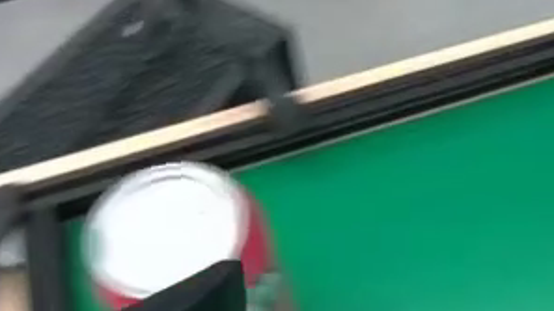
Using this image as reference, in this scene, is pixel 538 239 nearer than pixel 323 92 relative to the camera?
Yes

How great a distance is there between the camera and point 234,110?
1.329 feet

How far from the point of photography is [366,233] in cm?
35.2

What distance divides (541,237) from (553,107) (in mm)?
98

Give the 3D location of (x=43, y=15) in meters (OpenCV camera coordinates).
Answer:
(-0.606, -0.371, 1.773)

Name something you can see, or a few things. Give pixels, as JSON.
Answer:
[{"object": "red Fanta can", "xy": [176, 269]}]

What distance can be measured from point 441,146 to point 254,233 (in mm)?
183

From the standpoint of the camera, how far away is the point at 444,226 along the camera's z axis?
1.139 ft

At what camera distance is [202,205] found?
23.3 cm

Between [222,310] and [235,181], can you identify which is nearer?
[222,310]

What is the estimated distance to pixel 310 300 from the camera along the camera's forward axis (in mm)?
335

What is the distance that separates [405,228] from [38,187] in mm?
220

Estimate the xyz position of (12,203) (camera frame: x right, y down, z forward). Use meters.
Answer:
(-0.148, 0.028, 0.379)

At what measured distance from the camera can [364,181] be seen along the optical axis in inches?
14.63

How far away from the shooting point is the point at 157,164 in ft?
1.27

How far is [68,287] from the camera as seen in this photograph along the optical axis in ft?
1.18

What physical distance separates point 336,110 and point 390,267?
0.11 m

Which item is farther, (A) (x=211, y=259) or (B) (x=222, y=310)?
(A) (x=211, y=259)
